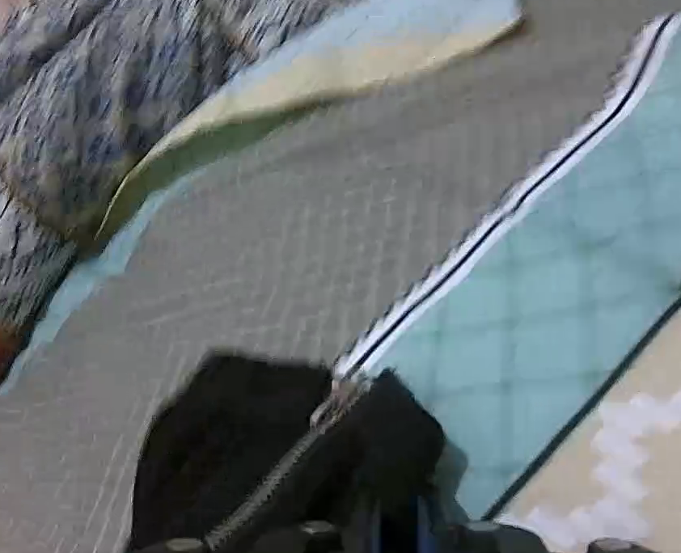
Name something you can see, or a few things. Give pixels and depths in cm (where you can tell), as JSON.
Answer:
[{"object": "pants", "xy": [361, 453], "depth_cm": 13.3}, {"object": "metal zipper", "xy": [280, 470]}]

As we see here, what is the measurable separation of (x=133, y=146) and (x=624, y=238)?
424mm

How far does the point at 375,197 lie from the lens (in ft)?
0.976

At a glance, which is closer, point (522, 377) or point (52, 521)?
point (522, 377)

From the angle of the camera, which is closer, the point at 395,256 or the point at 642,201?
the point at 642,201

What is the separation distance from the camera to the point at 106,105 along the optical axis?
0.484m

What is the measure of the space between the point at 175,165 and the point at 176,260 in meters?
0.126

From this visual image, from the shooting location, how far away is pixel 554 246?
20.8 cm

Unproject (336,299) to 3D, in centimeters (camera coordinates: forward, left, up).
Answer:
(26.1, 0.2, -1.0)

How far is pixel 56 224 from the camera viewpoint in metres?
0.473

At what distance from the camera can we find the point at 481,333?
20.1 centimetres

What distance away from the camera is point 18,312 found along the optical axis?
45.9 cm

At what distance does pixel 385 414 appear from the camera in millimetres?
141

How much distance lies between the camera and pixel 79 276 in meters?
0.472

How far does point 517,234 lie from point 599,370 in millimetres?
75

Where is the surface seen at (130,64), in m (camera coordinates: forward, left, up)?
(0.489, 0.186, 0.191)

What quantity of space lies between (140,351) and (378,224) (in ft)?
0.509

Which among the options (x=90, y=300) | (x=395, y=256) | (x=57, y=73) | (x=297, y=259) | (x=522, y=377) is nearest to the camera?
(x=522, y=377)
